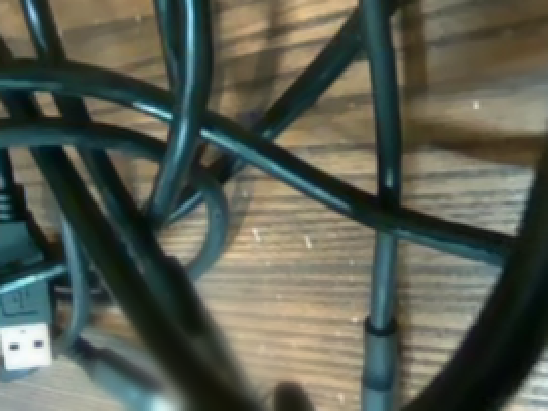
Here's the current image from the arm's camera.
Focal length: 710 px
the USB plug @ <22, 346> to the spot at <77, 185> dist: 10 cm.
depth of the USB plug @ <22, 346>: 19 cm.
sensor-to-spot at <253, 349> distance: 17 cm.
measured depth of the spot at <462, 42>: 11 cm.
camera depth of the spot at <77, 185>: 11 cm.
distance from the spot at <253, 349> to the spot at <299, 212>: 5 cm.
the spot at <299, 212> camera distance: 14 cm.
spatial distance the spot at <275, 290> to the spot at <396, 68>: 7 cm.
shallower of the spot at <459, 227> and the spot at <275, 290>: The spot at <459, 227>.
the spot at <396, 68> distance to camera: 11 cm.
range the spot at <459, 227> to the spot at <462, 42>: 3 cm.
